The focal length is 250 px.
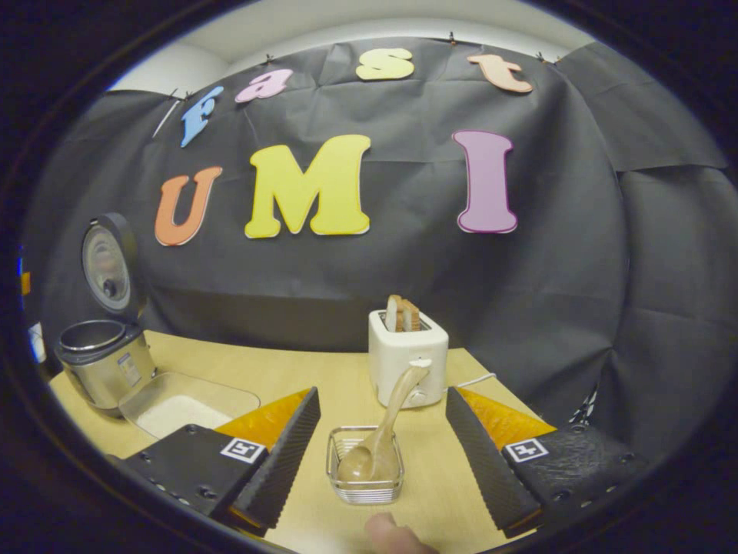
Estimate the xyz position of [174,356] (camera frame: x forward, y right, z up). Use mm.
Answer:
(549, -587, -247)

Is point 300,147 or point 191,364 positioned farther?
point 300,147

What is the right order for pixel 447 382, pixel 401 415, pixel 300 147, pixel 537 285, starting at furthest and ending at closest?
pixel 300 147 → pixel 537 285 → pixel 447 382 → pixel 401 415

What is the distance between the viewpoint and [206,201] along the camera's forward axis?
68.4 cm

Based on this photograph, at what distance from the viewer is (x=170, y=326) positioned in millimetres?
724

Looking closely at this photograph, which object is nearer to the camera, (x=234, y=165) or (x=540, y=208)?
(x=540, y=208)

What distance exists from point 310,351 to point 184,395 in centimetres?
38.3

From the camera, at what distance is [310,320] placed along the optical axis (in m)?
0.650

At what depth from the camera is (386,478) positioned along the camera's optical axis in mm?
156

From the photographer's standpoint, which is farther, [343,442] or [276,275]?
[276,275]

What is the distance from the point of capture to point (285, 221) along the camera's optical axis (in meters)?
0.637

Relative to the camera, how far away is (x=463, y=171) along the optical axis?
1.772 ft

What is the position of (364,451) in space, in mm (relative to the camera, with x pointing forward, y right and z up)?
(196, -6, -196)

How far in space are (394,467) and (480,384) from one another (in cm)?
35.6

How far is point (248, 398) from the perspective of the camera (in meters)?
0.404

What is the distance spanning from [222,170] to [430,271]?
763 millimetres

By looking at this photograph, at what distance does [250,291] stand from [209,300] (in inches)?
7.01

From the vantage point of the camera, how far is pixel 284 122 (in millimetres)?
637

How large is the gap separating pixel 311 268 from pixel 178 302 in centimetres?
54.8

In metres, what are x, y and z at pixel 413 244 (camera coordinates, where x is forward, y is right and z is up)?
(0.585, 0.105, 0.089)

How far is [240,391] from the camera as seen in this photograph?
42.6 centimetres

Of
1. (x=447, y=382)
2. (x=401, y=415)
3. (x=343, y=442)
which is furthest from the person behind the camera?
(x=447, y=382)

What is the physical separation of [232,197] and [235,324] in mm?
442
